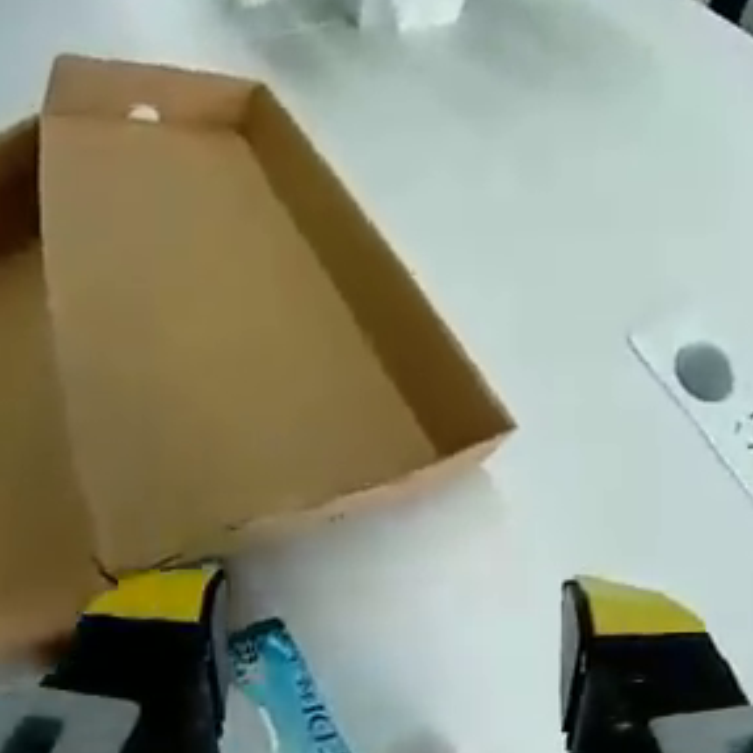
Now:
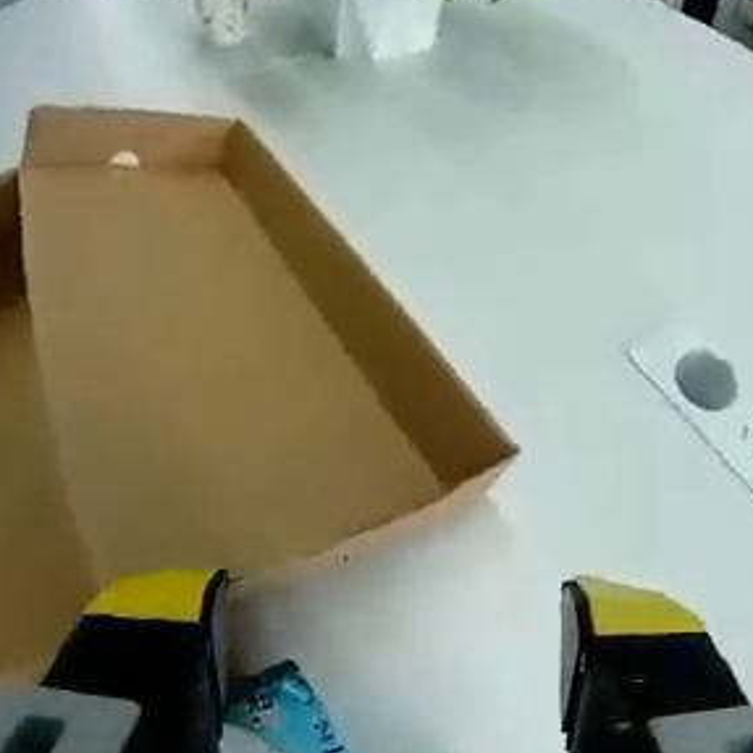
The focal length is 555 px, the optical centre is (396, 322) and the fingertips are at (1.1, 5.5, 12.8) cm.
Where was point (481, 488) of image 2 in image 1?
[476, 459]
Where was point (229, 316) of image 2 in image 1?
[241, 272]
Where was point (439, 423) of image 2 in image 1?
[440, 395]
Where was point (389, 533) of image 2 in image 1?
[381, 495]
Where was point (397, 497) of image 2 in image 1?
[395, 462]
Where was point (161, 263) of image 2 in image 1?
[177, 216]
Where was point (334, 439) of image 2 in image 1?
[337, 403]
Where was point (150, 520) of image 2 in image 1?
[153, 469]
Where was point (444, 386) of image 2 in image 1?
[448, 359]
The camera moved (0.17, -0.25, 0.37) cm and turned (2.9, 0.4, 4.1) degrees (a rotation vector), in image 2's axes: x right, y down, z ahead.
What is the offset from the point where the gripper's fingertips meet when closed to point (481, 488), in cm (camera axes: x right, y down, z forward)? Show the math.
Same point in image 1: (476, 459)
Lens distortion: small
Corrected for the turn = (476, 459) rotated by (-2.9, -0.4, -4.1) degrees = (484, 483)
Shift in y = 483 - 488 = -5 px, too small to triangulate
Depth ≈ 22.2 cm
Right of the camera ≈ 3.5 cm
Down from the camera ≈ 6.9 cm
Offset = (right, down, depth) - fingertips = (3.5, 6.9, 22.2) - (1.1, 5.5, 12.8) = (2.4, 1.4, 9.4) cm
Between the fingers? no
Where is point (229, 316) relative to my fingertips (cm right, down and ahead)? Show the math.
Same point in image 1: (241, 272)
Lens distortion: small
Corrected for the turn = (241, 272) rotated by (-2.9, -0.4, -4.1) degrees = (235, 311)
Shift in x = 235 - 229 = 6 px, too small to triangulate
Depth ≈ 26.9 cm
Right of the camera ≈ -8.4 cm
Down from the camera ≈ -0.3 cm
Offset = (right, down, depth) - fingertips = (-8.4, -0.3, 26.9) - (1.1, 5.5, 12.8) = (-9.5, -5.8, 14.1) cm
Between the fingers? no
